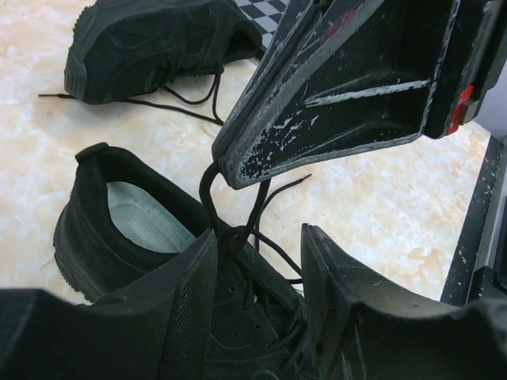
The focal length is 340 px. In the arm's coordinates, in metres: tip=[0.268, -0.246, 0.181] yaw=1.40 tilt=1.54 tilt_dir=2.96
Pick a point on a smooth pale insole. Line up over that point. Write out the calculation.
Smooth pale insole: pixel (146, 223)
Spot straight below the gripper: (227, 296)
Offset right in the picture ≈ -0.060 m
Offset up in the picture ≈ 0.063 m
Picture right, in the arm's axes = (cos(yaw), sin(yaw)) = (cos(1.40), sin(1.40)) = (0.170, 0.985)
Picture up, in the arm's axes = (-sin(yaw), cos(yaw)) = (-0.985, 0.170)
Move = offset right × picture right + offset up × picture up = -0.060 × (0.170, 0.985) + 0.063 × (-0.985, 0.170) = (-0.072, -0.048) m
New position = tip + move = (0.268, -0.246) + (-0.072, -0.048) = (0.196, -0.294) m
Distance to move = √((-0.072)² + (-0.048)²) = 0.087 m
Lined up already (within 0.02 m)? 0.087 ≥ 0.02, so no
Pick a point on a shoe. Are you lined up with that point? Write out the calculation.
Shoe: pixel (149, 43)
Spot straight below the gripper: (227, 296)
Offset right in the picture ≈ -0.094 m
Offset up in the picture ≈ 0.232 m
Picture right, in the arm's axes = (cos(yaw), sin(yaw)) = (cos(1.40), sin(1.40)) = (0.170, 0.985)
Picture up, in the arm's axes = (-sin(yaw), cos(yaw)) = (-0.985, 0.170)
Move = offset right × picture right + offset up × picture up = -0.094 × (0.170, 0.985) + 0.232 × (-0.985, 0.170) = (-0.244, -0.053) m
New position = tip + move = (0.268, -0.246) + (-0.244, -0.053) = (0.024, -0.299) m
Distance to move = √((-0.244)² + (-0.053)²) = 0.250 m
Lined up (within 0.02 m)? 0.250 ≥ 0.02, so no
